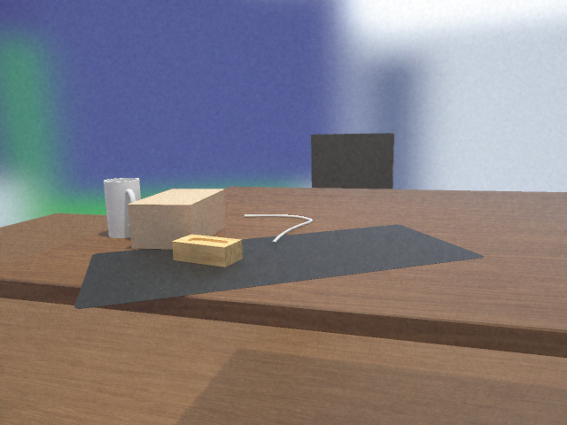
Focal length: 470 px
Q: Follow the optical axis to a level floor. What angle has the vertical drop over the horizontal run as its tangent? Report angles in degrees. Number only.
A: 11
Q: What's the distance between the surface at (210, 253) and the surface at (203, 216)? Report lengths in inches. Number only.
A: 5.8
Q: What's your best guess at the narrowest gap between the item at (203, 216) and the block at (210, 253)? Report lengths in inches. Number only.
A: 0.4
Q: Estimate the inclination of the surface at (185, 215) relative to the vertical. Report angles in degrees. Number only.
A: 0
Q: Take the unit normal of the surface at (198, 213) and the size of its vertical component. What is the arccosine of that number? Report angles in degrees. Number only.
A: 90
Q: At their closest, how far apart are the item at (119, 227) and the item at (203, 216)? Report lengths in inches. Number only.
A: 0.6
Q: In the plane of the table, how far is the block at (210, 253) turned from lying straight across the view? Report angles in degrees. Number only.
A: 26
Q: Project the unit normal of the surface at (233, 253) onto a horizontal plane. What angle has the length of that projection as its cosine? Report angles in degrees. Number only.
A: 0
